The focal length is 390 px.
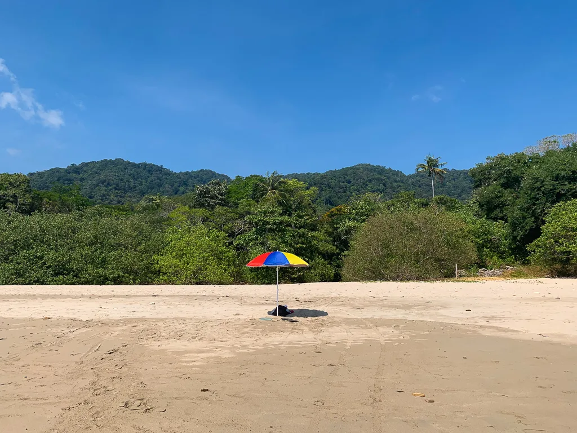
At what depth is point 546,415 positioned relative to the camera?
157 inches

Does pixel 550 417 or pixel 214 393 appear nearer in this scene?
pixel 550 417

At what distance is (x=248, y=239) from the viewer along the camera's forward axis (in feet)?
81.5

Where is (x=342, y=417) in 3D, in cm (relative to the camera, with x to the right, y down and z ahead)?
(57, 212, 409)

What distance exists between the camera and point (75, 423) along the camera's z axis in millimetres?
3977

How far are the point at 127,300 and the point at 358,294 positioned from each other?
770 cm

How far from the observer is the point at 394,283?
1631 cm

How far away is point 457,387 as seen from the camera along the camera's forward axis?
15.8 ft

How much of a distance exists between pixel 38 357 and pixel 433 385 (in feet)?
19.8

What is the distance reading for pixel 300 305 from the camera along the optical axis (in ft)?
36.4

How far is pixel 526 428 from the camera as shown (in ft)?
12.3

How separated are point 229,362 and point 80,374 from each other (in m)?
2.08

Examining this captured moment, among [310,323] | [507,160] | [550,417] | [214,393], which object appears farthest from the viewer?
[507,160]

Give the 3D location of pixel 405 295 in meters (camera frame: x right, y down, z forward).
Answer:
(3.84, 2.59, 12.70)

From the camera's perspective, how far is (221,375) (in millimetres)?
5340

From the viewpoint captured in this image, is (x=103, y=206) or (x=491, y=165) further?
(x=103, y=206)

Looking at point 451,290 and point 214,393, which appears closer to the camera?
point 214,393

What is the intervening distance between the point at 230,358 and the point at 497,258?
26.3 meters

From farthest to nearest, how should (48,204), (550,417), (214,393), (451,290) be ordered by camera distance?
1. (48,204)
2. (451,290)
3. (214,393)
4. (550,417)

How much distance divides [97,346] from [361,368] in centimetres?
463

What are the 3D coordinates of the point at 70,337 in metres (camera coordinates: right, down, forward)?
(-4.21, 2.34, 7.51)

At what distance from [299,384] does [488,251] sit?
26.9 m

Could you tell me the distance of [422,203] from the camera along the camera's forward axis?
39594 mm
